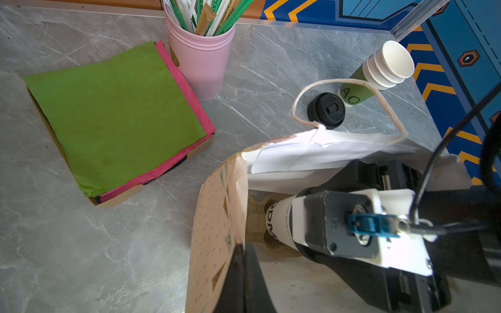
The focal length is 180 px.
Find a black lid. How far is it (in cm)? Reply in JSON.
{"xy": [326, 108], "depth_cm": 42.5}
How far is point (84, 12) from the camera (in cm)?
37.7
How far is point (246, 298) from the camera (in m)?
0.063
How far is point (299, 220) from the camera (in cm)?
12.1
